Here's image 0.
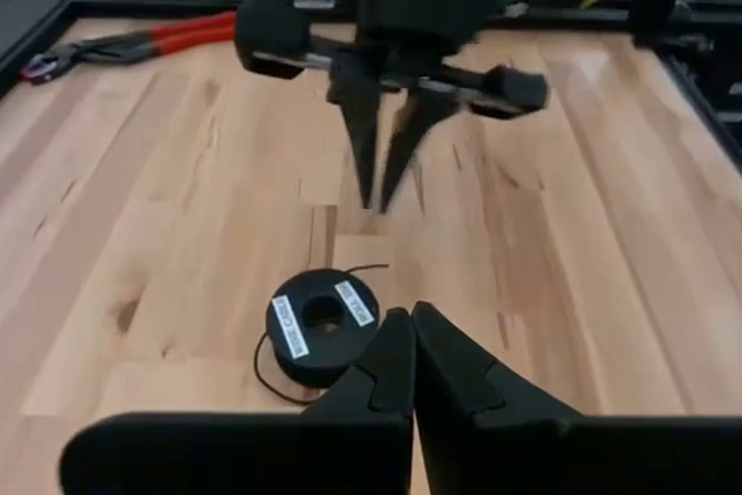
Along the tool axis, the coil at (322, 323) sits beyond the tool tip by 14.4 centimetres.
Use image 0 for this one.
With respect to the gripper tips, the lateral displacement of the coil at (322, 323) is 3.8 centimetres left.
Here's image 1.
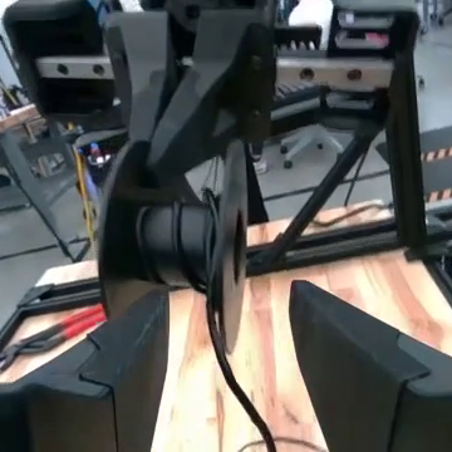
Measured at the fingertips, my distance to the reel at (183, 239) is 3.2 centimetres.
